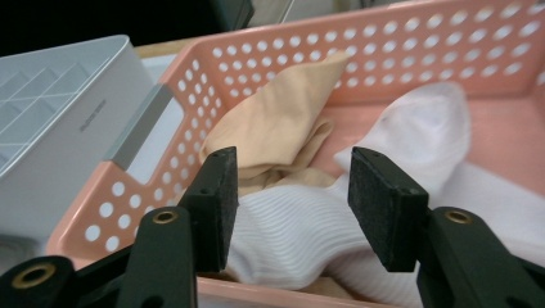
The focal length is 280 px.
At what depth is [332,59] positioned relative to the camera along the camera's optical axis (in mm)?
211

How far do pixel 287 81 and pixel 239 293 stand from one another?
0.162m

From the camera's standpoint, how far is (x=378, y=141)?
0.219m

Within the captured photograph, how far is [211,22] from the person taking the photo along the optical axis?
4.847 ft

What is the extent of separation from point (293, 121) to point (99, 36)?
1.466 meters

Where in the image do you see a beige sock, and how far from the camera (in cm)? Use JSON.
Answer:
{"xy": [276, 122], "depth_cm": 22.7}

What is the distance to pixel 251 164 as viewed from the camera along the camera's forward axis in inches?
8.54

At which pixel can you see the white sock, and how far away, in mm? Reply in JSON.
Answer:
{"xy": [302, 236], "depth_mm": 164}

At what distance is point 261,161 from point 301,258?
8.0cm

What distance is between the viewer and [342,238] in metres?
0.155

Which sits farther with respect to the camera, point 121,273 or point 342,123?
point 342,123

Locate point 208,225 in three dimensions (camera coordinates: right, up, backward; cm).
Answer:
(-1.6, -1.9, -7.4)

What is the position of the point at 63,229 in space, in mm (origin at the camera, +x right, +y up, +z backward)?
(-112, -40, -150)

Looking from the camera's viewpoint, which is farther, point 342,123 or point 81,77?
point 81,77

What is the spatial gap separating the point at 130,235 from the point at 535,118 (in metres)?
0.301

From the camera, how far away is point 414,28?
0.209m

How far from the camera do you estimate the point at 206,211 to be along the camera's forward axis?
2.88 inches

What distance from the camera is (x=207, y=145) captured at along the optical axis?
253mm

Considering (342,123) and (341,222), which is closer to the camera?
(341,222)

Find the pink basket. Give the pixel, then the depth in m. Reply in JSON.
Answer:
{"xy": [411, 39], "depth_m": 0.215}
